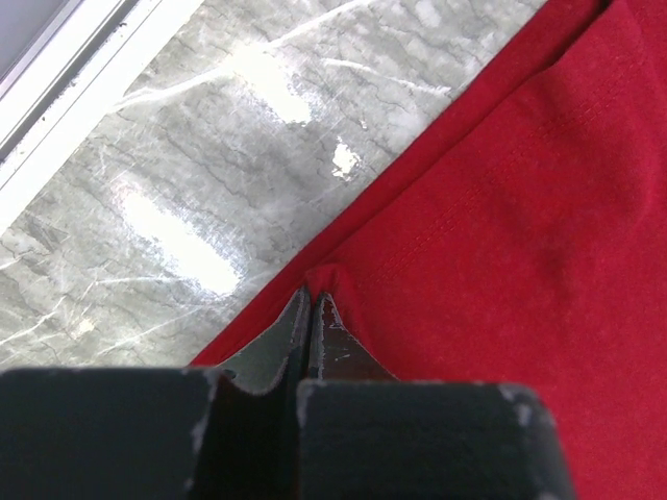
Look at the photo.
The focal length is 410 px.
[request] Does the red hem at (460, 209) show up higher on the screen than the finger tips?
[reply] Yes.
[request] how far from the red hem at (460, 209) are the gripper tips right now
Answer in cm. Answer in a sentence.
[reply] The distance separating the red hem at (460, 209) from the fingertips is 6.5 centimetres.
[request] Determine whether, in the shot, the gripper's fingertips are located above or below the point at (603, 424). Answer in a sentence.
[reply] In the shot, the gripper's fingertips are above the point at (603, 424).
